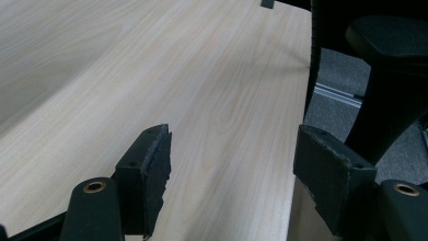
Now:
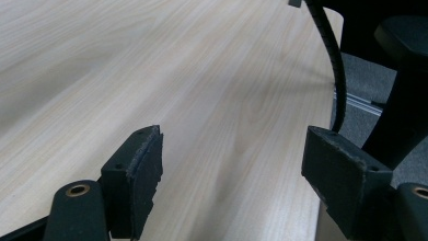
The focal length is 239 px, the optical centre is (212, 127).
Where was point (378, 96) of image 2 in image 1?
[360, 89]
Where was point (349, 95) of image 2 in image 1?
[333, 90]
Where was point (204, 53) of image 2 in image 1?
[172, 62]
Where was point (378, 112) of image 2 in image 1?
[359, 104]
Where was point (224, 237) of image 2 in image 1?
out of view
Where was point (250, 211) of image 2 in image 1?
[218, 233]
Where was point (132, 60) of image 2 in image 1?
[96, 74]
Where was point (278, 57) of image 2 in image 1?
[250, 62]
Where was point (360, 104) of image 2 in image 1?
[344, 98]
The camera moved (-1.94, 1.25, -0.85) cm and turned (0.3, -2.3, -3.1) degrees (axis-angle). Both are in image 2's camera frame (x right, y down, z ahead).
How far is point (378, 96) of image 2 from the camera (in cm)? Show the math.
Same point in image 1: (360, 89)
Lens distortion: small
With the camera's turn undone = (360, 89) rotated by (-0.3, 2.3, 3.1) degrees = (375, 98)
Parallax in x = 375 - 378 = -3 px, too small to triangulate
Depth ~ 132.4 cm
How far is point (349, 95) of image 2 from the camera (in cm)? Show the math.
Same point in image 1: (333, 90)
Lens distortion: small
With the camera's turn undone = (333, 90) rotated by (-0.3, 2.3, 3.1) degrees = (347, 97)
Parallax in x = 347 - 349 = -2 px, too small to triangulate
Depth ~ 129.4 cm
